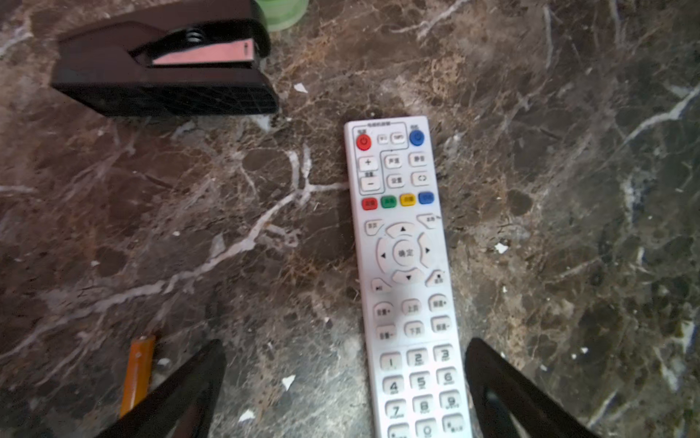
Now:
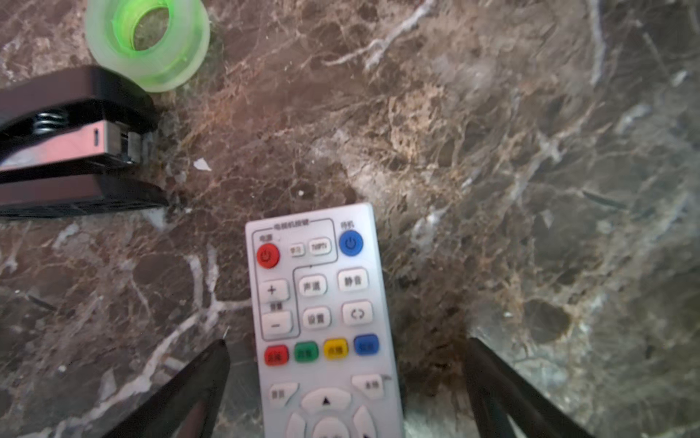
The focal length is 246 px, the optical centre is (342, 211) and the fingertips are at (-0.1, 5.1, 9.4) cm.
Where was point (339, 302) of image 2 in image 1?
[410, 171]
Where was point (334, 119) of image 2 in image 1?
[396, 68]
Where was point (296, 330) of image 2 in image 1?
[382, 189]
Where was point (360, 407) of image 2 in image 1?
[423, 232]
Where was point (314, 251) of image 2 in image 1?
[395, 140]
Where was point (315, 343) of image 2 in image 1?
[394, 196]
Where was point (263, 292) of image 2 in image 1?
[360, 164]
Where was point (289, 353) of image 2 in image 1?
[378, 202]
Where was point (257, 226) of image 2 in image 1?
[355, 124]
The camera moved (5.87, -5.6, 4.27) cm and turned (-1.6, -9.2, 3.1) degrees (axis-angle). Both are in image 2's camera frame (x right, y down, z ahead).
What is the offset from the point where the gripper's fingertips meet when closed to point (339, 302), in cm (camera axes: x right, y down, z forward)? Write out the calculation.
Same point in image 1: (410, 171)
Lens distortion: small
Corrected for the turn = (410, 171) rotated by (1.6, 9.2, -3.1) degrees = (453, 156)
Parallax in y = 156 − 302 = -146 px
Pixels from centre = 156 − 211 = -55 px
Depth = (focal length × move down − pixels from centre × move ahead) / parallax = (246 × (-5.6) − (-55) × 4.27) / (-146) = (-1377.6 − (-234.85)) / (-146) = -1142.75 / (-146) = 7.8 cm
Right of the camera ≈ -0.1 cm
Down from the camera ≈ 2.7 cm
From the fingertips = (right, down, depth) − fingertips = (-0.1, 2.7, 7.8) − (-0.1, 5.1, 9.4) = (0.0, -2.4, -1.6) cm
Between the fingers? no
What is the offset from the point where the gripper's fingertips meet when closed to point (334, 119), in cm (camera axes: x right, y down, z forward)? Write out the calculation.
Same point in image 1: (396, 68)
Lens distortion: small
Corrected for the turn = (396, 68) rotated by (1.6, 9.2, -3.1) degrees = (432, 47)
Parallax in x = 432 − 334 = 98 px
Pixels from centre = 432 − 342 = 90 px
Depth = (focal length × move right − pixels from centre × move ahead) / parallax = (246 × 5.87 − 90 × 4.27) / 98 = (1444.02 − 384.3) / 98 = 1059.72 / 98 = 10.8 cm
Right of the camera ≈ -0.4 cm
Down from the camera ≈ -3.8 cm
From the fingertips = (right, down, depth) − fingertips = (-0.4, -3.8, 10.8) − (-0.1, 5.1, 9.4) = (-0.3, -8.9, 1.4) cm
Between the fingers? no
